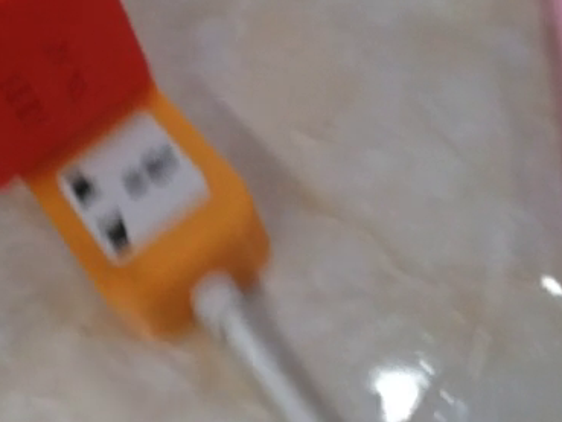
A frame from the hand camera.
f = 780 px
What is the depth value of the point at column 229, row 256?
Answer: 0.208 m
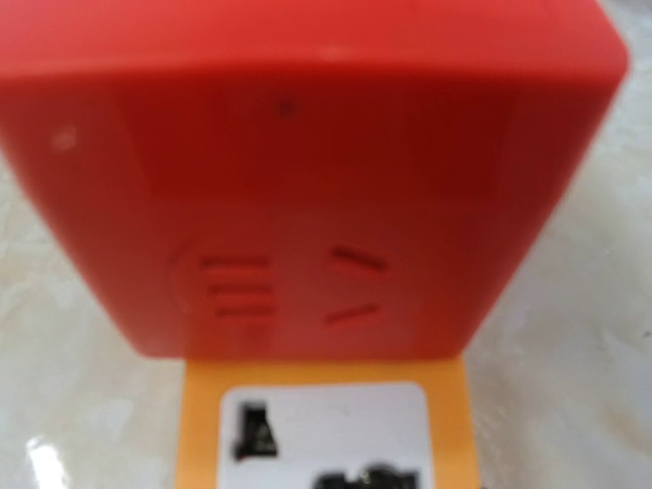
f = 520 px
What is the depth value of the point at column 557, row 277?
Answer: 0.132 m
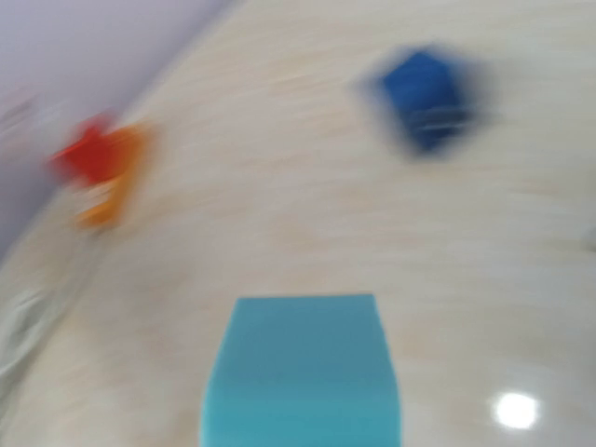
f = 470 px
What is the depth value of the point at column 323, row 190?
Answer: 0.399 m
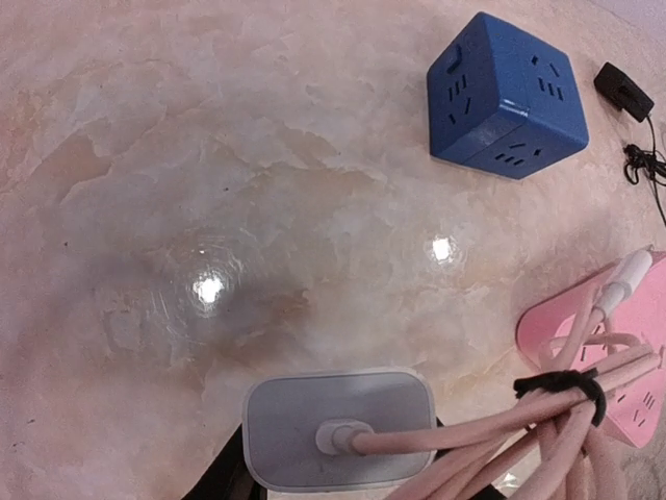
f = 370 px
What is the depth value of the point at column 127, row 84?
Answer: 0.147 m
